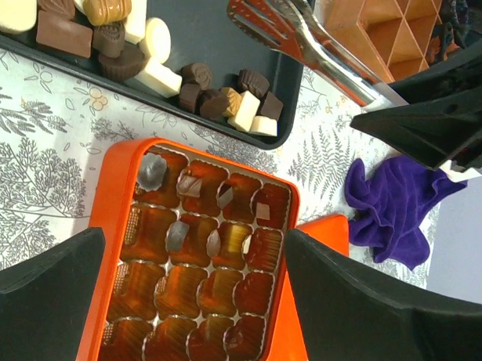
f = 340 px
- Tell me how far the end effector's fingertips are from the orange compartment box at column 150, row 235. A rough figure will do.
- 5 inches
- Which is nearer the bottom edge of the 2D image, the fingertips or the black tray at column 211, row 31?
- the fingertips
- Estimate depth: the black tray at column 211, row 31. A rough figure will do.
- 13 inches
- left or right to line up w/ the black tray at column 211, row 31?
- right
